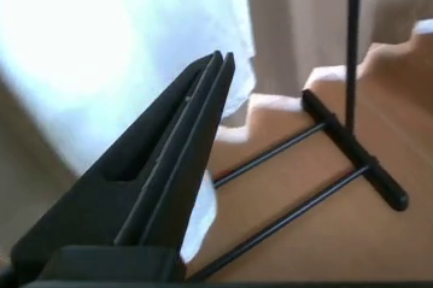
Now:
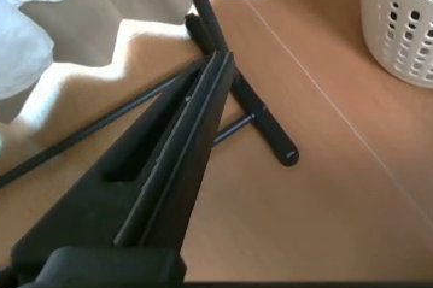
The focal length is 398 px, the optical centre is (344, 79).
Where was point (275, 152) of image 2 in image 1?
[387, 199]
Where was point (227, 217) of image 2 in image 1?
[350, 255]
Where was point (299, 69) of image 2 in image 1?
[397, 134]
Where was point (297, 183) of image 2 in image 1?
[409, 226]
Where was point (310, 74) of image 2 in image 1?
[407, 137]
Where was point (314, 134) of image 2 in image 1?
[417, 185]
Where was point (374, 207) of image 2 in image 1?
out of view
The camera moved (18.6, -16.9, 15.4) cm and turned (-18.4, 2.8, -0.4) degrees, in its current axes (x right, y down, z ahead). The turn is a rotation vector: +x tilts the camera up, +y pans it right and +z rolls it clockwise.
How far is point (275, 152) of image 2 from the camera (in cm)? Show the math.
Match in image 1: (387, 199)
Lens distortion: small
Without the rotation = (387, 199) rotated by (18.4, -2.8, 0.4) degrees = (365, 68)
Disparity in x = 365 - 275 = 90 px
Pixels from centre = 365 - 344 = 21 px
Depth = (focal length · move right - pixels from centre · move ahead) / disparity = (398 · 18.6 - 21 · 15.4) / 90 = (7402.8 - 323.4) / 90 = 7079.4 / 90 = 78.7 cm
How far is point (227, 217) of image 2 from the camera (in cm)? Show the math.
Match in image 1: (350, 255)
Lens distortion: small
Without the rotation = (350, 255) rotated by (18.4, -2.8, 0.4) degrees = (330, 117)
Disparity in x = 330 - 227 = 103 px
Pixels from centre = 330 - 344 = -14 px
Depth = (focal length · move right - pixels from centre · move ahead) / disparity = (398 · 18.6 - (-14) · 15.4) / 103 = (7402.8 - (-215.6)) / 103 = 7618.4 / 103 = 74.0 cm
